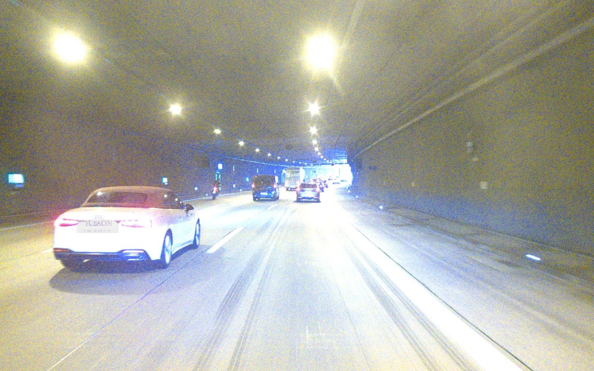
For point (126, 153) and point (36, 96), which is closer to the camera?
point (36, 96)

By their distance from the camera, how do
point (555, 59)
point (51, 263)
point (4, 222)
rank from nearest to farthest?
point (51, 263)
point (555, 59)
point (4, 222)

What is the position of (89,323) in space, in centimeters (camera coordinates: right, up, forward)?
(-221, -140, 558)

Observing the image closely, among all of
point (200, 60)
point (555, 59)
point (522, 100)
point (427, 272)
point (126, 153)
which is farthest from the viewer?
point (126, 153)

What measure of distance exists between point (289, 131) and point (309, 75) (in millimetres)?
21569

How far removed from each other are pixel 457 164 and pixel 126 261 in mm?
13107

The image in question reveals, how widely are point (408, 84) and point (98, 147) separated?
54.4 feet

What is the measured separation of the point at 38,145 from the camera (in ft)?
70.7

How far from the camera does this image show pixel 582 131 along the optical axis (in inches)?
388

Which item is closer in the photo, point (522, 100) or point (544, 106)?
point (544, 106)

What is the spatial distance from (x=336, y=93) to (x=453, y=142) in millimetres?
6275

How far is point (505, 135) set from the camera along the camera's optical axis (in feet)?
44.3

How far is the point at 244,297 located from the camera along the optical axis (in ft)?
22.7

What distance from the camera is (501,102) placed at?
44.9ft

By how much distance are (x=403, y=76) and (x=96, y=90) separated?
1178 cm

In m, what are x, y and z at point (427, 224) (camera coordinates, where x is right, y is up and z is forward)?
(4.60, -1.33, 18.35)

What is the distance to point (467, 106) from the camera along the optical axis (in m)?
16.6

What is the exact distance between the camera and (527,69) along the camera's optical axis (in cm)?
1206

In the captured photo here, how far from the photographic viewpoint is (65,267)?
24.4 ft

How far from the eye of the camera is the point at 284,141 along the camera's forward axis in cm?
4870

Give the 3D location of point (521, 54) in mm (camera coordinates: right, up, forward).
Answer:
(5129, 2848, 11785)

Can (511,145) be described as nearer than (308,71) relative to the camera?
Yes

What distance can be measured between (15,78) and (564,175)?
16874 millimetres
